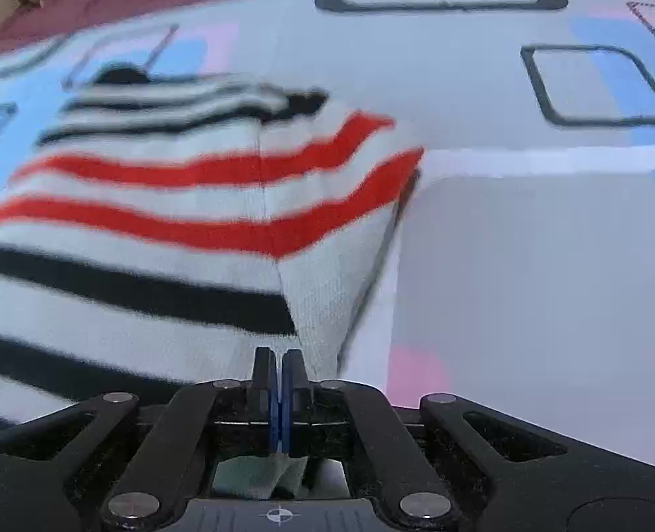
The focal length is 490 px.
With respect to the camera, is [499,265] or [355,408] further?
[499,265]

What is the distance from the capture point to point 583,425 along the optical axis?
16.8 cm

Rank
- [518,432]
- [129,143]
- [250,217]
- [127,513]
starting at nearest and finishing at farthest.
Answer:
[127,513], [518,432], [250,217], [129,143]

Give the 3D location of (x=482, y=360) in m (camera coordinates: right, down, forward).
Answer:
(0.064, 0.039, 0.194)

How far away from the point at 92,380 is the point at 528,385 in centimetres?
16.1

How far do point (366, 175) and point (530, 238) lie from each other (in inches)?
3.43

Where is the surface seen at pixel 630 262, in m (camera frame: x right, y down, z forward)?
(0.150, 0.000, 0.211)

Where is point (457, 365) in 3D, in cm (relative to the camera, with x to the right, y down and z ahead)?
(5.3, 4.1, 19.5)

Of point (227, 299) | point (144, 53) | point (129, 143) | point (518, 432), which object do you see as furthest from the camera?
point (144, 53)

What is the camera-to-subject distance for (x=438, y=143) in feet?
0.930

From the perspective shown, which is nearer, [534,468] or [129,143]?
[534,468]

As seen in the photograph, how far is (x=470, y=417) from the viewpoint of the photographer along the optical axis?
0.086 metres

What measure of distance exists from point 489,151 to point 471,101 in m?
0.053

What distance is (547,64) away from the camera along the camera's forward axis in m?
0.327

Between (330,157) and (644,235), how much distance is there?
16.8 centimetres

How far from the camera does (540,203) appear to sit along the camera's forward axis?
243 mm

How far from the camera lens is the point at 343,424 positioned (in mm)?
89

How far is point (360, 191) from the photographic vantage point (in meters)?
0.210

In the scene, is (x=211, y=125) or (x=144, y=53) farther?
(x=144, y=53)

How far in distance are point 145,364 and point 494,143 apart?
0.228 m

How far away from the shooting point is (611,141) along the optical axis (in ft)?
0.872

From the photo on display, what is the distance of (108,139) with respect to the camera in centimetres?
25.9
